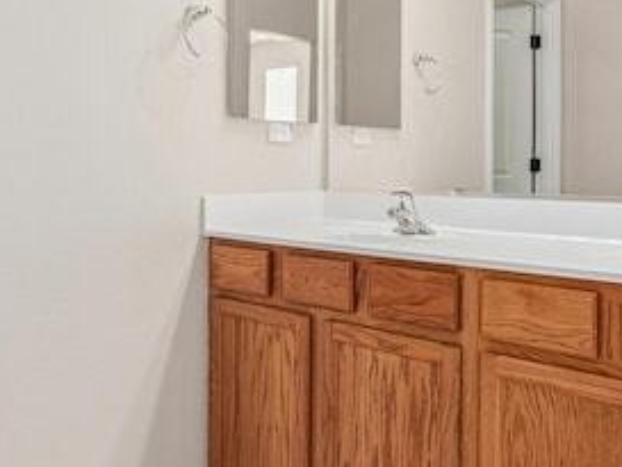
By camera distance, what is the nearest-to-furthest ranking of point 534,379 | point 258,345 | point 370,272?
point 534,379, point 370,272, point 258,345

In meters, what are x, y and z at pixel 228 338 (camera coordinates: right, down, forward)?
(-0.24, 0.30, 2.08)

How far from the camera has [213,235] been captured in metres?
2.09

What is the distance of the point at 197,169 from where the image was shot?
2.06 meters

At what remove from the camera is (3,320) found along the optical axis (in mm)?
1695

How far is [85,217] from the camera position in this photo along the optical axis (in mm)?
1815

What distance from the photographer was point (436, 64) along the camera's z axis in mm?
2150

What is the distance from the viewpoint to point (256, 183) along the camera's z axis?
2.24 m

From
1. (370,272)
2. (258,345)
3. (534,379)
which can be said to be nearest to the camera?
(534,379)

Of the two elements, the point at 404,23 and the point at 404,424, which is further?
the point at 404,23

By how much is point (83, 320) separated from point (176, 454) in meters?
0.54

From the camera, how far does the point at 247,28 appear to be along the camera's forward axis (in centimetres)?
214

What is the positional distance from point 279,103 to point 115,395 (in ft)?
3.33

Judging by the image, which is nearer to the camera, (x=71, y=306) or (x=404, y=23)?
(x=71, y=306)

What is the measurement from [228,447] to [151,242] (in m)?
0.65

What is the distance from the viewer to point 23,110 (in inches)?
65.5

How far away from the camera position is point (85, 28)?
68.9 inches

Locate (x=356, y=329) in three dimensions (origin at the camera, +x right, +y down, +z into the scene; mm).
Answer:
(115, 229, 1721)

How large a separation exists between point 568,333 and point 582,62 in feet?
2.81

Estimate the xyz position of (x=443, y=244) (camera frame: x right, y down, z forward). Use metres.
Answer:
(0.33, 0.02, 1.69)

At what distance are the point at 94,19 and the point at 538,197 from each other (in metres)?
1.31

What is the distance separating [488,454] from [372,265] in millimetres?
484
